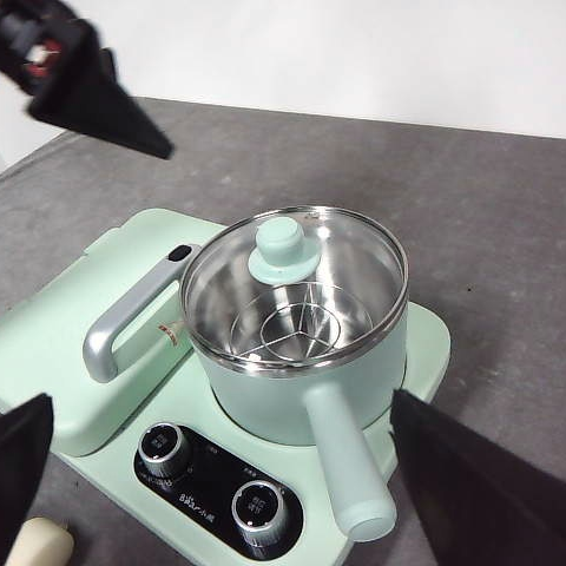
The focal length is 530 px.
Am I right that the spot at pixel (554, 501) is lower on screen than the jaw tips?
yes

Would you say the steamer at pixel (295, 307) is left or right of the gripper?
right

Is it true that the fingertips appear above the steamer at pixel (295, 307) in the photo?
no

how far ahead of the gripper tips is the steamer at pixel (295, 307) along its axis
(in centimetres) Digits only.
25.0

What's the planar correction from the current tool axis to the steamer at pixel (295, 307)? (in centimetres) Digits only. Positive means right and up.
(5.3, -8.6)

